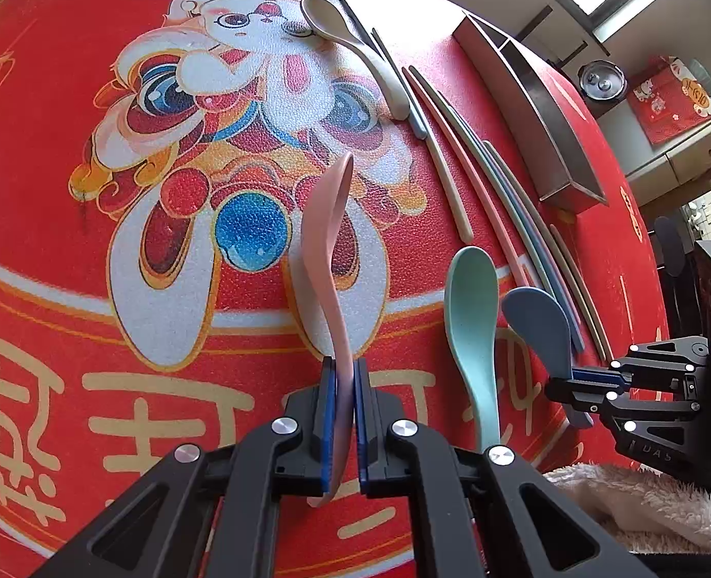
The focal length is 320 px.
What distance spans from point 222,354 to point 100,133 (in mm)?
138

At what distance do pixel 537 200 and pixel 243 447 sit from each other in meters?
0.28

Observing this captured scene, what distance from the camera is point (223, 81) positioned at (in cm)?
14.9

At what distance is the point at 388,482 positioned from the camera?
6.5 cm

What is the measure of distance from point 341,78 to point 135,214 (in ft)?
0.53

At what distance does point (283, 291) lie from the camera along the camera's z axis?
0.13 m

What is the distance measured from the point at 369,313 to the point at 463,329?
48mm

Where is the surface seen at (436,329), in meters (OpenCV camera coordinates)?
(0.042, 0.021, 0.159)

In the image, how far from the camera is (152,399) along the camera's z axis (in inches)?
3.92

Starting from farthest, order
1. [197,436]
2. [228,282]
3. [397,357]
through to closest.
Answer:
[397,357], [228,282], [197,436]

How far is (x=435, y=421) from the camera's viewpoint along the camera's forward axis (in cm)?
14.5

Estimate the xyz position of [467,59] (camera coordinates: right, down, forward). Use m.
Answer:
(0.137, -0.271, 0.286)

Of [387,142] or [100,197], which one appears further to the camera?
[387,142]

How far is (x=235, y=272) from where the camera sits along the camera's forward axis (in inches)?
5.00

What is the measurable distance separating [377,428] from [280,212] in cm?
10.5

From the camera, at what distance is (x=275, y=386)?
0.12 metres

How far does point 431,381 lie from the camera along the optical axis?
0.491ft

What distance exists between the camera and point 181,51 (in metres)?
0.14

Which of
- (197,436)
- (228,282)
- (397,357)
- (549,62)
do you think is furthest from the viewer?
(549,62)

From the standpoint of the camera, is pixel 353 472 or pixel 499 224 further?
pixel 499 224

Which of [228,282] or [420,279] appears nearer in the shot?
[228,282]

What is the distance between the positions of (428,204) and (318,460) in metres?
0.15

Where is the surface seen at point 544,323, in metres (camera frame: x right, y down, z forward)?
(0.111, 0.020, 0.161)
